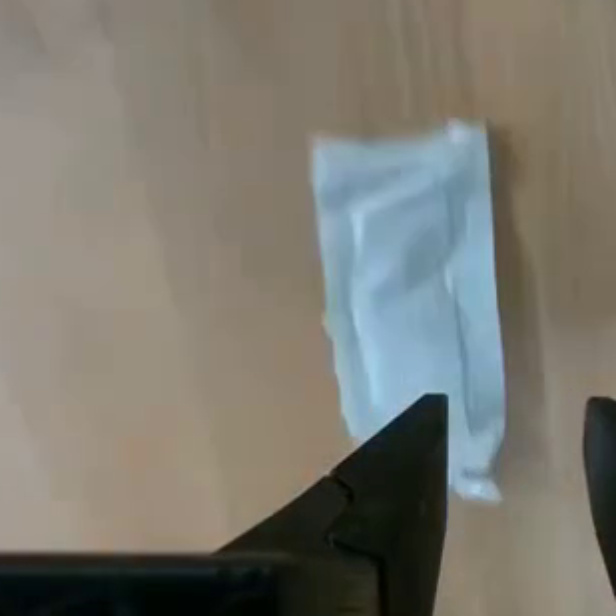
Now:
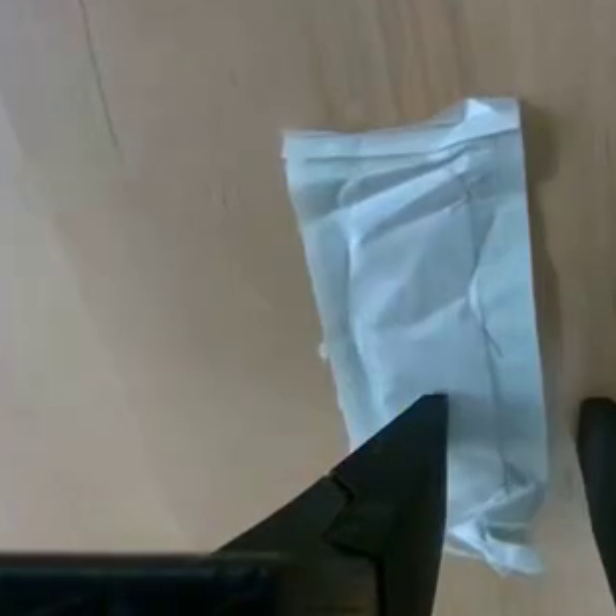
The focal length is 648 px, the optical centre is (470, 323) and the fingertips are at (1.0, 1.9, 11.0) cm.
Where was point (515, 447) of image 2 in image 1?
[479, 400]
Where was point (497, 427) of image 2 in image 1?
[464, 384]
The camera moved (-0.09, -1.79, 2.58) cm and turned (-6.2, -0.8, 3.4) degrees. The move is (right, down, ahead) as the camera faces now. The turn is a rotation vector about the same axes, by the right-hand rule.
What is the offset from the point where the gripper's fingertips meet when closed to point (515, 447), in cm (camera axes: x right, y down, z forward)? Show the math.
Same point in image 1: (479, 400)
Lens distortion: small
Corrected for the turn = (479, 400) rotated by (6.2, 0.8, -3.4) degrees = (490, 329)
Disparity in y = 329 - 447 = -118 px
Pixels from centre = 329 - 323 = 6 px
Depth = (focal length * move down - pixels from centre * move ahead) / disparity = (648 * (-1.79) - 6 * 2.58) / (-118) = (-1159.92 - 15.48) / (-118) = -1175.4 / (-118) = 10.0 cm
Right of the camera = (x - centre x) * depth / focal length = (515 - 470) * 10.0 / 648 = 0.7 cm
Down from the camera = (y - centre y) * depth / focal length = (447 - 323) * 10.0 / 648 = 1.9 cm
From the fingertips = (right, down, depth) - fingertips = (0.7, 1.9, 10.0) - (1.0, 1.9, 11.0) = (-0.3, 0.0, -1.0) cm
Would closing now pinch that exact spot? yes
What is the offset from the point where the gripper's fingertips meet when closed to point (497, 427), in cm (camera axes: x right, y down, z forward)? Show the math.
Same point in image 1: (464, 384)
Lens distortion: small
Corrected for the turn = (464, 384) rotated by (6.2, 0.8, -3.4) degrees = (475, 314)
Disparity in y = 314 - 427 = -113 px
Pixels from centre = 314 - 323 = -9 px
Depth = (focal length * move down - pixels from centre * move ahead) / disparity = (648 * (-1.79) - (-9) * 2.58) / (-113) = (-1159.92 - (-23.22)) / (-113) = -1136.7 / (-113) = 10.1 cm
Right of the camera = (x - centre x) * depth / focal length = (497 - 470) * 10.1 / 648 = 0.4 cm
Down from the camera = (y - centre y) * depth / focal length = (427 - 323) * 10.1 / 648 = 1.6 cm
From the fingertips = (right, down, depth) - fingertips = (0.4, 1.6, 10.1) - (1.0, 1.9, 11.0) = (-0.6, -0.3, -0.9) cm
Would closing now pinch that exact spot? yes
